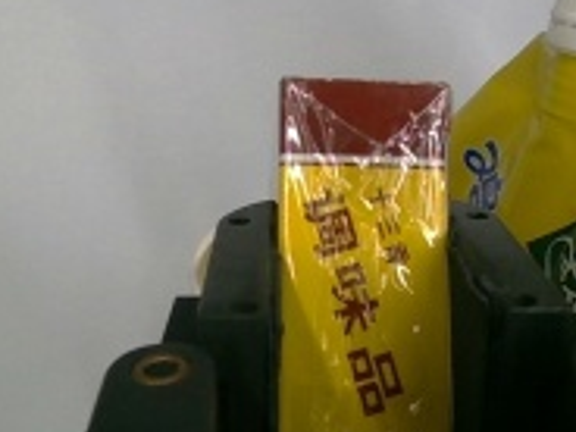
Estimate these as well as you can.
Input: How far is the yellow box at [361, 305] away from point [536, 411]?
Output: 2.5 cm.
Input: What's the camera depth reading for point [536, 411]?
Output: 7.6 cm.
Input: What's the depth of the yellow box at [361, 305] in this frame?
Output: 9.1 cm.
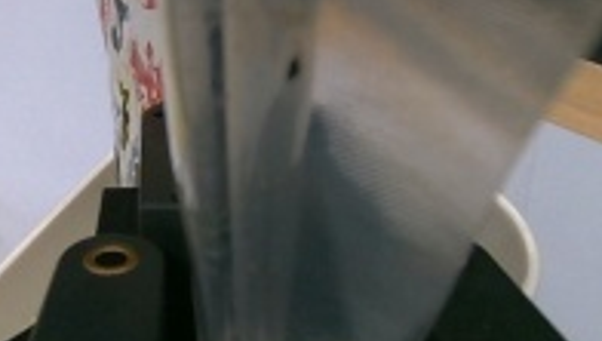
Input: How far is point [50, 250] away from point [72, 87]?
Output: 12.8 cm.
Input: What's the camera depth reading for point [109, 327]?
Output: 6.2 cm.
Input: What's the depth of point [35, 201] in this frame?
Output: 29.1 cm.
